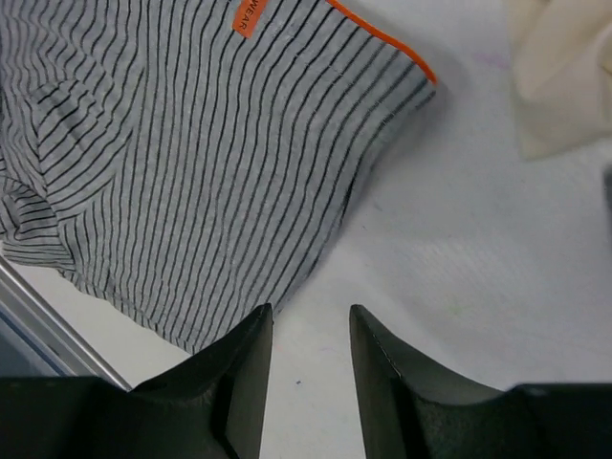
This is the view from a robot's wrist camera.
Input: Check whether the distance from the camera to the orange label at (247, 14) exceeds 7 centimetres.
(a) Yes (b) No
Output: a
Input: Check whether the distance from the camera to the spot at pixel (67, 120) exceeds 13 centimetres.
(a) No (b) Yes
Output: b
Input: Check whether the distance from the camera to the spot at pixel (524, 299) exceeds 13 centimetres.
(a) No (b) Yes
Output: b
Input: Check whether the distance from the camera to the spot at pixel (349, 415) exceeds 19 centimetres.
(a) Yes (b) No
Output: a
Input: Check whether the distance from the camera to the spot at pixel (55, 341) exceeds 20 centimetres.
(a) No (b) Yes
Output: b
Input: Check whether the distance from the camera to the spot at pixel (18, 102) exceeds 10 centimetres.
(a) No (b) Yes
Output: b
